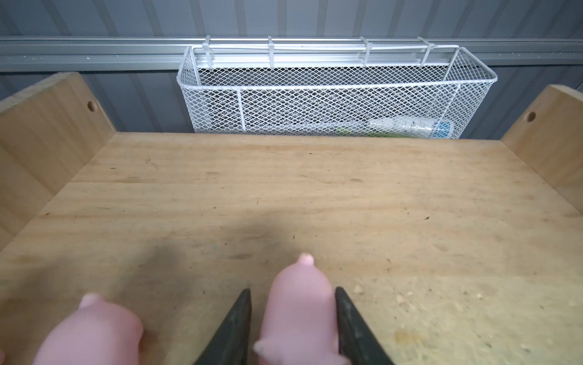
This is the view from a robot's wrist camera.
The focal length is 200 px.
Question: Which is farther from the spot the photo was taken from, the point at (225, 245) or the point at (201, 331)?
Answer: point at (225, 245)

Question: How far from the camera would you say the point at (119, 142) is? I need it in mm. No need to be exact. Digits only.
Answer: 182

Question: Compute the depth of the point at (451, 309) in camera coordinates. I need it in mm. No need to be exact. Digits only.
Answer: 103

